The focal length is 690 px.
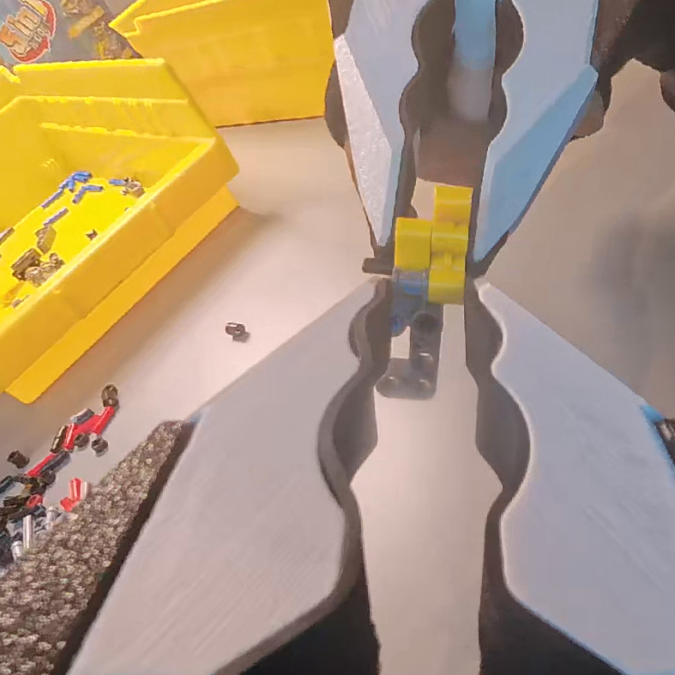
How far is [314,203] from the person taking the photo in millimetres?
457

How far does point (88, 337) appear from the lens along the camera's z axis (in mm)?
454

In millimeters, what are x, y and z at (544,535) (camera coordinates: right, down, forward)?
(24, 23, 76)

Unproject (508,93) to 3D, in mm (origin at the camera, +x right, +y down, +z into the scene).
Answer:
(44, -61, 170)

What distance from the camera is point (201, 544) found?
80 mm

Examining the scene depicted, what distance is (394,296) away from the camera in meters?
0.149

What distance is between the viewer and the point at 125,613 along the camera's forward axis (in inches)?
2.87

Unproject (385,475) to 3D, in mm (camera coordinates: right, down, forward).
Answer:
(22, 56, 278)

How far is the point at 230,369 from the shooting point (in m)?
0.377

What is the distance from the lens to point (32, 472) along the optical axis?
392mm

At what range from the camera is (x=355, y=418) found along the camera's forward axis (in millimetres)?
101

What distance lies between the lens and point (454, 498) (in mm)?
254
